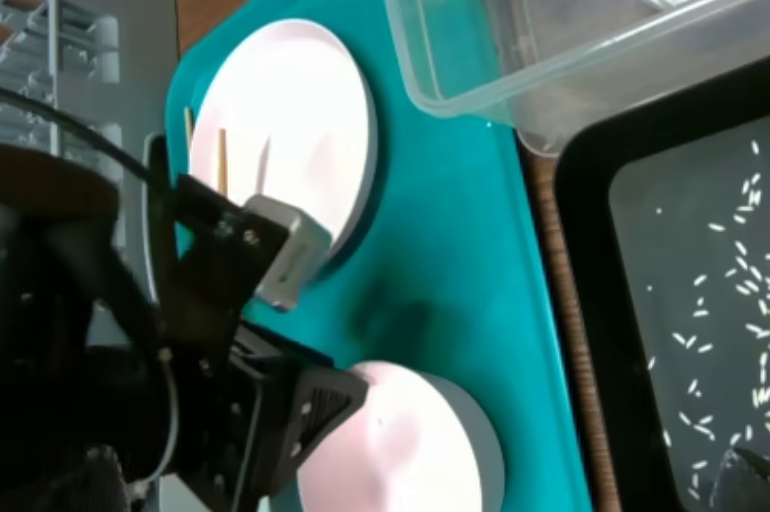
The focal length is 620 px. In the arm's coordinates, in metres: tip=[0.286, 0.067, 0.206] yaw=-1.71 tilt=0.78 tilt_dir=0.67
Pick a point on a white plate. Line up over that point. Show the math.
White plate: at (289, 95)
Spot straight below the gripper: (703, 370)
Offset right in the image ≈ -0.265 m
Offset up in the image ≈ 0.174 m
Image right, in the arm's axes = (cos(yaw), sin(yaw)) = (cos(-1.71), sin(-1.71)) = (-0.139, -0.990)
Image up, in the arm's axes = (-sin(yaw), cos(yaw)) = (0.990, -0.139)
Move = offset right * image right + offset up * image up = -0.265 * (-0.139, -0.990) + 0.174 * (0.990, -0.139) = (0.209, 0.238) m
Goal = tip + move = (0.286, 0.067) + (0.209, 0.238) = (0.495, 0.305) m
Length of the move = sqrt(0.209^2 + 0.238^2) = 0.317 m
Lined up already (within 0.02 m)? 0.317 >= 0.02, so no
